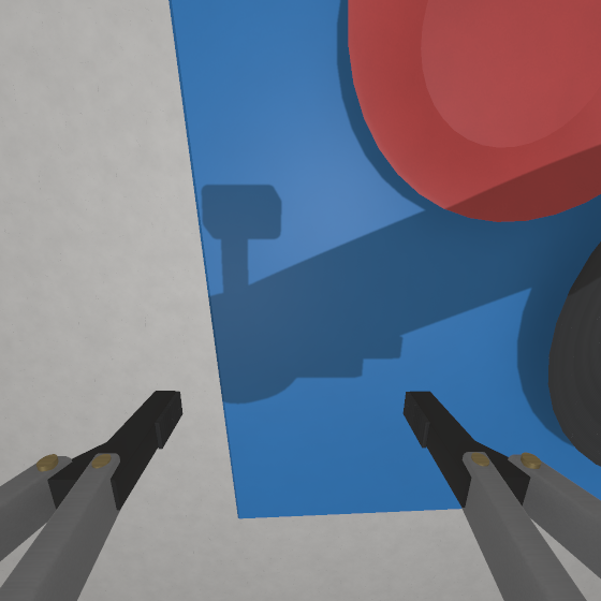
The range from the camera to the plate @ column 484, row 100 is 5.6 in.
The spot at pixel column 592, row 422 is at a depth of 7.4 in.
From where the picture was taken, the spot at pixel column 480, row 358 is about 7.4 in away.
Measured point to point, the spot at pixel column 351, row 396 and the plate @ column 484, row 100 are 7.3 in apart.
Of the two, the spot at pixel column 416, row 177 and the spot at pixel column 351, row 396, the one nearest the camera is the spot at pixel column 416, row 177.
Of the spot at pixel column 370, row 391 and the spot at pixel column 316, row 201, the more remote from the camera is the spot at pixel column 370, row 391.
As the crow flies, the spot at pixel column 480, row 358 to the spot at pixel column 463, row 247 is 3.1 in.
